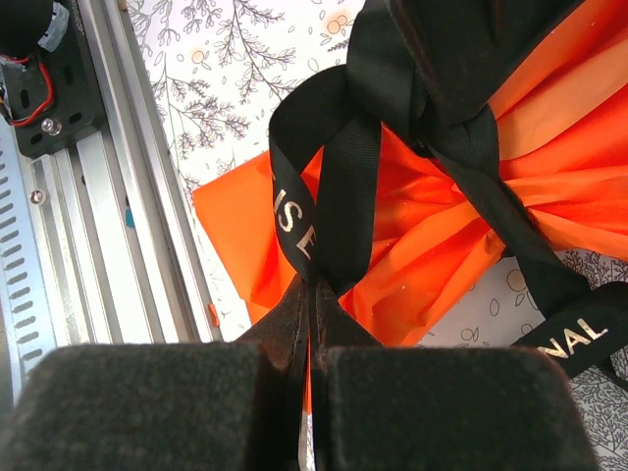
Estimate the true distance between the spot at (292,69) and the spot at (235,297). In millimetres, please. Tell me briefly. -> A straight line from the spot at (292,69) to the spot at (235,297) would be 146mm long.
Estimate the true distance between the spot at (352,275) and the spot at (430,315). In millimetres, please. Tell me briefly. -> A straight line from the spot at (352,275) to the spot at (430,315) would be 39mm long.
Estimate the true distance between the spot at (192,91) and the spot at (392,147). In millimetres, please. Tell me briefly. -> A straight line from the spot at (192,91) to the spot at (392,147) would be 160mm long.
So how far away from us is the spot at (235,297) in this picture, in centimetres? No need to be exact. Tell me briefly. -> Seen from the camera, the spot at (235,297) lies at a depth of 23cm.
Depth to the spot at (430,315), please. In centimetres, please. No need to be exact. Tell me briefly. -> The spot at (430,315) appears at a camera distance of 16cm.
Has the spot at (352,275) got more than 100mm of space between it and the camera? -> yes
